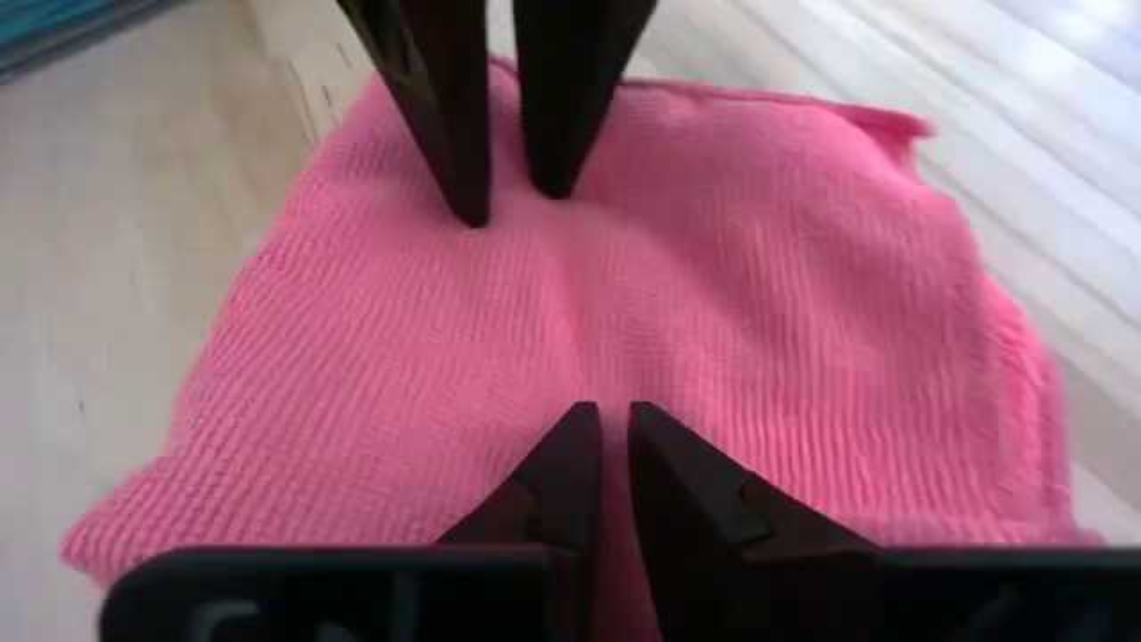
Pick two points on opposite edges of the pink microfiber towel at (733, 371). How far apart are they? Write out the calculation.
Real size ≈ 17.1 cm
Endpoints: (219, 314), (1055, 407)
Size in pixels = sqrt((1055 - 219)^2 + (407 - 314)^2) = 841 px
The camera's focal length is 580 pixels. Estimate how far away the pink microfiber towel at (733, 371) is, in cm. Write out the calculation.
Depth = focal length * real size / size in pixels = 580 * 17.1 / 841 = 11.8 cm
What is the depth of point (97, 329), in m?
0.128
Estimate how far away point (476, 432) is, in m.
0.110
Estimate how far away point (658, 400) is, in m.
0.113
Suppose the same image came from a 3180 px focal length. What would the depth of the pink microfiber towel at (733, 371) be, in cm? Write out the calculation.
Depth = focal length * real size / size in pixels = 3180 * 17.1 / 841 = 64.7 cm
